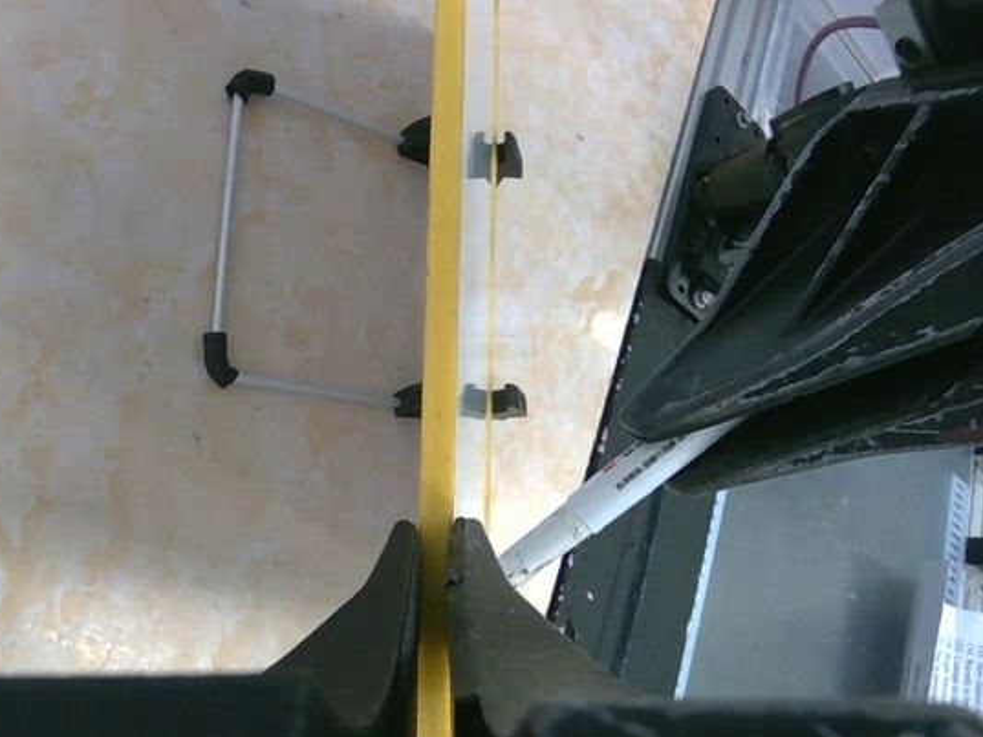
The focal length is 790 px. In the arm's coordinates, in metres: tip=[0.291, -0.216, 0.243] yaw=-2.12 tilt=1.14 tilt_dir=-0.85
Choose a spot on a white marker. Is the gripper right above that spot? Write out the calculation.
White marker: pixel (650, 463)
Spot straight below the gripper: (147, 560)
Gap right in the picture ≈ 0.042 m
Gap up in the picture ≈ 0.016 m
Picture right, in the arm's axes = (cos(yaw), sin(yaw)) = (cos(-2.12), sin(-2.12)) = (-0.522, -0.853)
Picture up, in the arm's axes = (-sin(yaw), cos(yaw)) = (0.853, -0.522)
Move = gap right · picture right + gap up · picture up = 0.042 · (-0.522, -0.853) + 0.016 · (0.853, -0.522) = (-0.008, -0.044) m
New position = tip + move = (0.291, -0.216) + (-0.008, -0.044) = (0.283, -0.260) m
Length of the move = √((-0.008)² + (-0.044)²) = 0.045 m
Lined up (within 0.02 m)? 0.045 ≥ 0.02, so no
